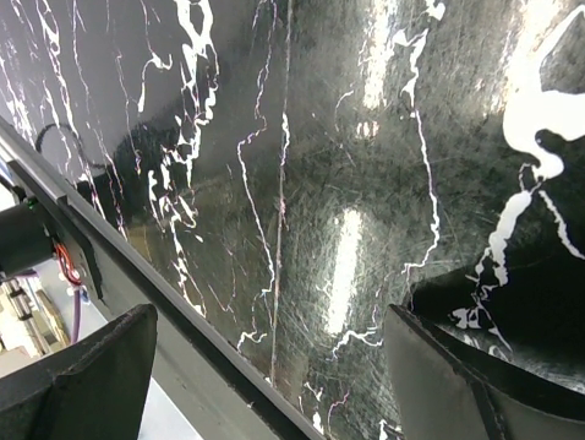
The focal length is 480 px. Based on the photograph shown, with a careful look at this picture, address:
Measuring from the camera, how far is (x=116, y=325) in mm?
121

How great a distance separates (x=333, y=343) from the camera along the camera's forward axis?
18.8 cm

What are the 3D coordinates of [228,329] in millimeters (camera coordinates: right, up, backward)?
(-36, -61, -264)

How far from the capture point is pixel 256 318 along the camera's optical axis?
0.231 metres

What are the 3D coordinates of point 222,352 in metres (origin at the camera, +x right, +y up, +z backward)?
(-0.045, -0.084, -0.299)

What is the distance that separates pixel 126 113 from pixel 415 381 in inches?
7.91

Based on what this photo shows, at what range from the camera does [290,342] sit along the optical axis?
0.215 meters

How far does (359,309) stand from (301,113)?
2.73 inches

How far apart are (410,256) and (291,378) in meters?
0.115

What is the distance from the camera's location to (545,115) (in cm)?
9.8

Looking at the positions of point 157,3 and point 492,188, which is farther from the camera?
point 157,3

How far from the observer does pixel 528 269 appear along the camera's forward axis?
11.3 cm

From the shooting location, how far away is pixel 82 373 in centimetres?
9.0

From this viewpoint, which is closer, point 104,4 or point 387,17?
point 387,17

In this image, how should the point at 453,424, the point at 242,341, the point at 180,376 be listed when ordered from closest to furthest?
the point at 453,424, the point at 242,341, the point at 180,376

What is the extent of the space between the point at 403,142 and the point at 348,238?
4.1 cm

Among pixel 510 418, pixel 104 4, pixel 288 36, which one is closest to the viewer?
pixel 510 418

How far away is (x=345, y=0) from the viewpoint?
4.85 inches

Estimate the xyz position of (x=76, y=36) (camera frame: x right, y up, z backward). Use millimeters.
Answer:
(-116, 99, -259)

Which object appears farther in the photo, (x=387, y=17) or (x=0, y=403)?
(x=387, y=17)

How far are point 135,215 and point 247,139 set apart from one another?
0.153 m

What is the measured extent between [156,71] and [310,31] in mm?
98

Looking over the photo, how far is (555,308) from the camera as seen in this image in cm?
11.2
